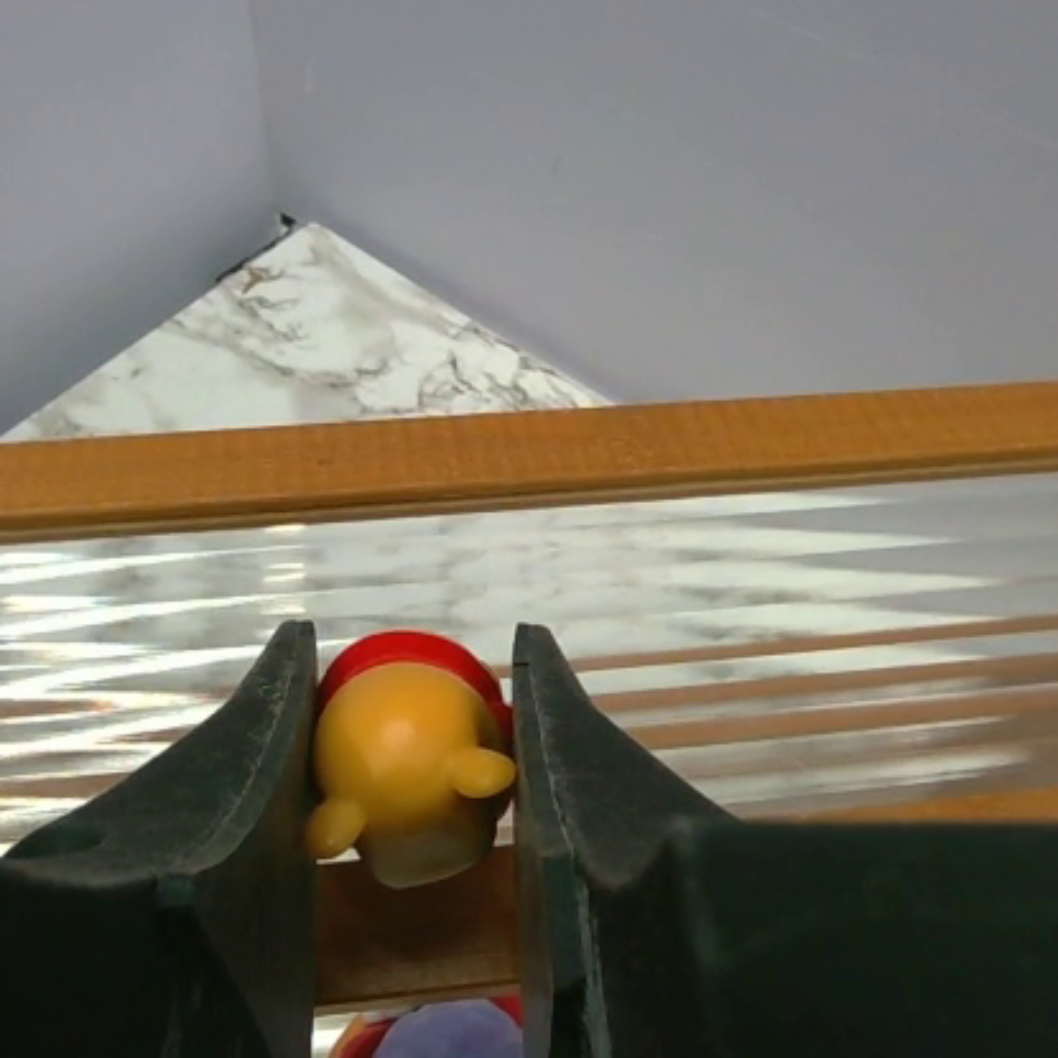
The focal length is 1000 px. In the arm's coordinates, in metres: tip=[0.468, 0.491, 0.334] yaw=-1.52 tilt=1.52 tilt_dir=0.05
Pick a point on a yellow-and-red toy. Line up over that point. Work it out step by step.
Yellow-and-red toy: at (404, 753)
Where the gripper would land: (421, 722)
Gap right in the image ≈ -0.002 m
Gap up in the image ≈ -0.029 m
Image right, in the arm's axes = (cos(yaw), sin(yaw)) = (cos(-1.52), sin(-1.52)) = (0.051, -0.999)
Image up, in the arm's axes = (-sin(yaw), cos(yaw)) = (0.999, 0.051)
Move = gap right × image right + gap up × image up = -0.002 × (0.051, -0.999) + (-0.029) × (0.999, 0.051) = (-0.029, 0.001) m
Target = tip + move = (0.468, 0.491) + (-0.029, 0.001) = (0.439, 0.492) m
Length of the move = √((-0.029)² + 0.001²) = 0.029 m
Lined up already (within 0.02 m)? 0.029 ≥ 0.02, so no
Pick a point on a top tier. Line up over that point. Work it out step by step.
Top tier: at (712, 574)
Where the gripper would land: (421, 722)
Gap right in the image ≈ 0.054 m
Gap up in the image ≈ 0.029 m
Image right, in the arm's axes = (cos(yaw), sin(yaw)) = (cos(-1.52), sin(-1.52)) = (0.051, -0.999)
Image up, in the arm's axes = (-sin(yaw), cos(yaw)) = (0.999, 0.051)
Move = gap right × image right + gap up × image up = 0.054 × (0.051, -0.999) + 0.029 × (0.999, 0.051) = (0.032, -0.052) m
Target = tip + move = (0.468, 0.491) + (0.032, -0.052) = (0.500, 0.439) m
Length of the move = √(0.032² + (-0.052)²) = 0.061 m
Lined up already (within 0.02 m)? 0.061 ≥ 0.02, so no
